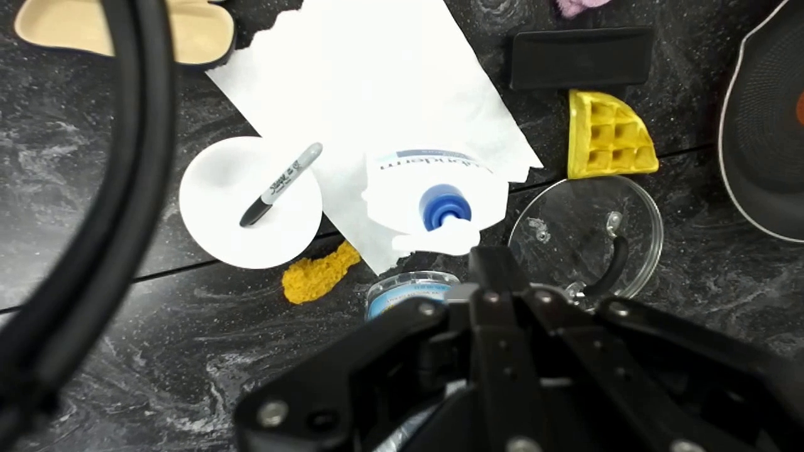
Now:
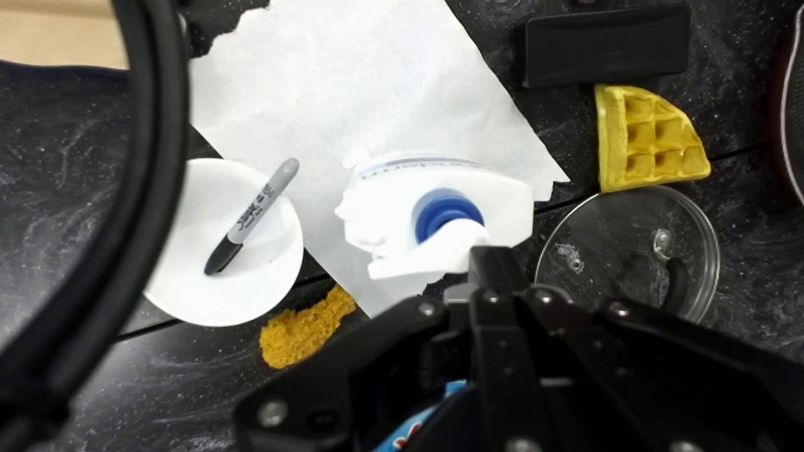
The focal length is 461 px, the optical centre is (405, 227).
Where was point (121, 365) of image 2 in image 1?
[170, 294]
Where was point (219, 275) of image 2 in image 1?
[251, 227]
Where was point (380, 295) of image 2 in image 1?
[380, 251]
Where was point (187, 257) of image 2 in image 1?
[227, 210]
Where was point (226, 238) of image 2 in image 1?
[260, 199]
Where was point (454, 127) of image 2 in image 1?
[450, 117]
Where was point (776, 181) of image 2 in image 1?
[718, 176]
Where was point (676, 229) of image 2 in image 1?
[630, 211]
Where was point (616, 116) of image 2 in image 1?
[583, 118]
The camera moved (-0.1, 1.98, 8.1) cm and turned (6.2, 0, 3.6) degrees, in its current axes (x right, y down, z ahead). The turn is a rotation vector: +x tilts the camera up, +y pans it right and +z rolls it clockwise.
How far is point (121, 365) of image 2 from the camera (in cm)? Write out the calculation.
In image 1: (170, 294)
Lens distortion: small
Corrected for the turn = (170, 294) rotated by (-6.2, 0, -3.6) degrees = (171, 361)
Shift in x = 171 - 121 = 50 px
Pixels from centre = 171 - 405 = -234 px
Depth = (focal length * move right - pixels from centre * move ahead) / shift = (461 * (-0.1) - (-234) * 8.1) / 50 = (-46.1 - (-1895.4)) / 50 = 1849.3 / 50 = 37.0 cm
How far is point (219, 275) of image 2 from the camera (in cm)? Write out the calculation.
In image 1: (251, 227)
Lens distortion: small
Corrected for the turn = (251, 227) rotated by (-6.2, 0, -3.6) degrees = (252, 287)
Shift in x = 252 - 219 = 33 px
Pixels from centre = 252 - 405 = -153 px
Depth = (focal length * move right - pixels from centre * move ahead) / shift = (461 * (-0.1) - (-153) * 8.1) / 33 = (-46.1 - (-1239.3)) / 33 = 1193.2 / 33 = 36.2 cm
